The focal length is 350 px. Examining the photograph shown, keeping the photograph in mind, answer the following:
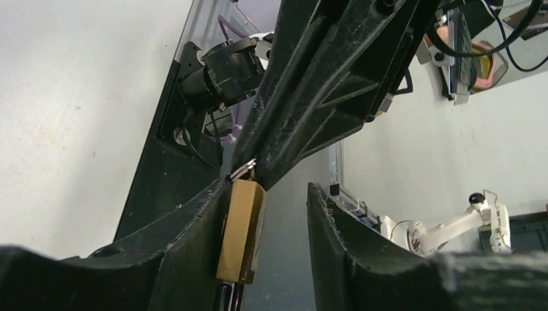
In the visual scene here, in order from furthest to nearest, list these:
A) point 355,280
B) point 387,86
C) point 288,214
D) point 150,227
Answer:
point 288,214 → point 387,86 → point 150,227 → point 355,280

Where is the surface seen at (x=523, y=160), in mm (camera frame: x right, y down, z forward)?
(1463, 31, 2002)

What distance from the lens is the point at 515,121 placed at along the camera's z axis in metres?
2.13

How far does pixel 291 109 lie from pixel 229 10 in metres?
0.67

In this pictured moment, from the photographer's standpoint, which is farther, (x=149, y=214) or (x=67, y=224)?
(x=149, y=214)

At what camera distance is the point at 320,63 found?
128 mm

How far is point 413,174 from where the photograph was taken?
2386 mm

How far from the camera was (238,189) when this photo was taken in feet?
0.40

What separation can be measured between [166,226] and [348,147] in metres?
2.82

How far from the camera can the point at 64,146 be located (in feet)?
1.27

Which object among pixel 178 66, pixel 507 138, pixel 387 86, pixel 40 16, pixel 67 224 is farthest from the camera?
pixel 507 138

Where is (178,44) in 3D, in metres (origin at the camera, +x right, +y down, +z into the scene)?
(-0.158, -0.183, 0.576)

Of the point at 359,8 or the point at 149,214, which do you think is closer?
the point at 359,8

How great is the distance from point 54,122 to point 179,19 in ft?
0.97

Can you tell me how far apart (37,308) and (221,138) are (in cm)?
55.7

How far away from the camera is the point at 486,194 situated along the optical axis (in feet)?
3.30

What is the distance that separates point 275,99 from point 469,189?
233.0cm

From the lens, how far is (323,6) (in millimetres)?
134

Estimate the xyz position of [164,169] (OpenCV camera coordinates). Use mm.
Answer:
(-150, 19, 485)

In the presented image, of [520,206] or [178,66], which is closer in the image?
[178,66]

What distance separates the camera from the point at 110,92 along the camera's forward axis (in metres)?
0.45

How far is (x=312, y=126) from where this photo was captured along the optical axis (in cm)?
13.9

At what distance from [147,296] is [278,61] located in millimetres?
92
